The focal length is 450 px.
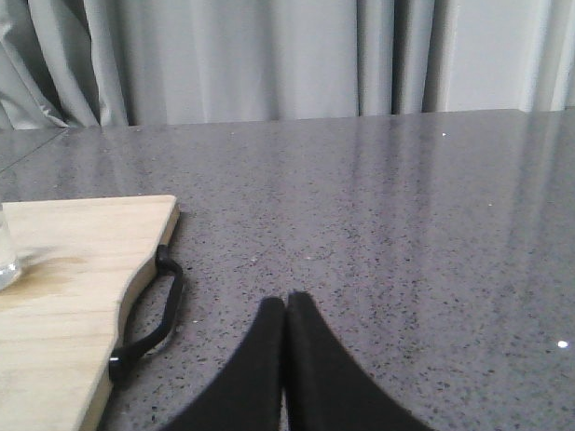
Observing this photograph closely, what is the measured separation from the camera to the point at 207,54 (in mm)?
640

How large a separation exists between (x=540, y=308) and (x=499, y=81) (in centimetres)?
51.6

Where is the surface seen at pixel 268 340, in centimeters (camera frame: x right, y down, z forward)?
(-0.4, 2.4, 8.9)

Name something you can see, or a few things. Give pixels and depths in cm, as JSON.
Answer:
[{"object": "black handle", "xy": [177, 297], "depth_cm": 26.7}]

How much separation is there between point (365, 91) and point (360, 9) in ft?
0.371

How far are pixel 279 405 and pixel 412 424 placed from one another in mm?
20

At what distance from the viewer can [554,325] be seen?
246mm

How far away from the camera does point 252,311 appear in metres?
0.265

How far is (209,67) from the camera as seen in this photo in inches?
25.53

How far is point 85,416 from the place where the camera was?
18.1cm

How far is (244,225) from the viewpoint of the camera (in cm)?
36.5

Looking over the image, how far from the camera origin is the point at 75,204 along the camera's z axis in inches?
14.55

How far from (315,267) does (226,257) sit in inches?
2.51

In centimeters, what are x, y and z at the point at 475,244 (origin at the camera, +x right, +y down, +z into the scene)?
(13.4, 2.0, 32.6)

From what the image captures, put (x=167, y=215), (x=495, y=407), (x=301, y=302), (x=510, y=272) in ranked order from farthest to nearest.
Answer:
(x=167, y=215) → (x=510, y=272) → (x=495, y=407) → (x=301, y=302)

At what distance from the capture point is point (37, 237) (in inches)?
12.53

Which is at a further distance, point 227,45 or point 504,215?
point 227,45

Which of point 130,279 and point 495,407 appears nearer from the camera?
point 495,407
